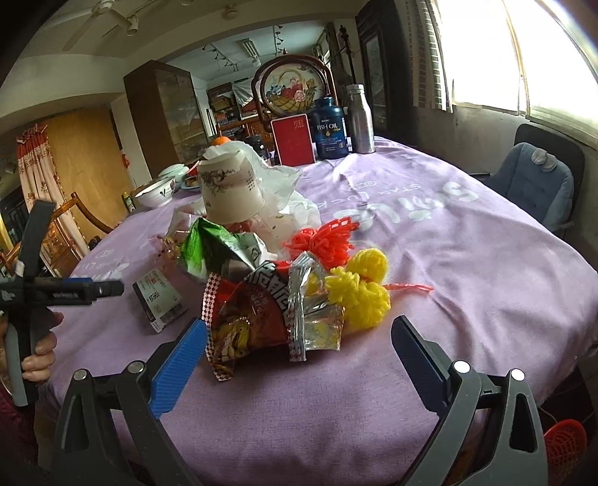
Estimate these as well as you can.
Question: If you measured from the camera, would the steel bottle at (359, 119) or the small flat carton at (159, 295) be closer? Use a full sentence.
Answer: Between the steel bottle at (359, 119) and the small flat carton at (159, 295), the lens is nearest to the small flat carton.

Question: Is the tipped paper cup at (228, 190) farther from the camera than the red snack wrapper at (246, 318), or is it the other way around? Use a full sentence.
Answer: Of the tipped paper cup at (228, 190) and the red snack wrapper at (246, 318), the camera is farther from the tipped paper cup.

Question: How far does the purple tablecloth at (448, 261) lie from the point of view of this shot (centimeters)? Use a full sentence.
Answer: Relative to the camera, the purple tablecloth at (448, 261) sits at a depth of 19.7 centimetres.

